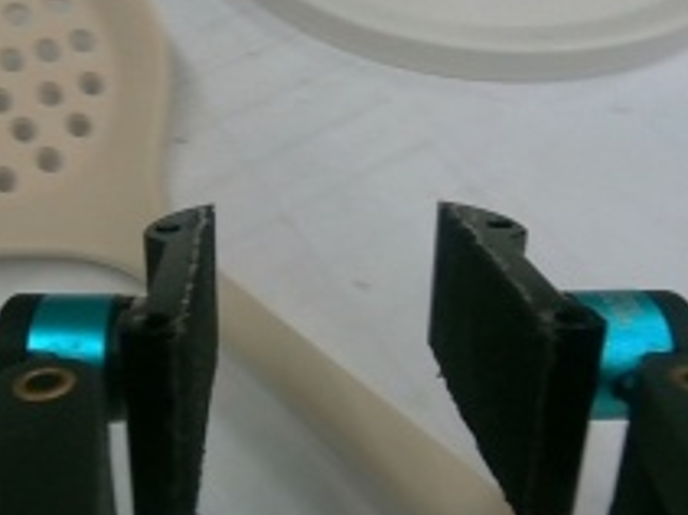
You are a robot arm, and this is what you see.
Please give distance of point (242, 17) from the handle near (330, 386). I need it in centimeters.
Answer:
13.1
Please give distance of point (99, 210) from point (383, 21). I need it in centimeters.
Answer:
10.1
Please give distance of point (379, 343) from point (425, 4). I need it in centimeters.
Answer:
10.9
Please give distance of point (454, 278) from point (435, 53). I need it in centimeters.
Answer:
12.5
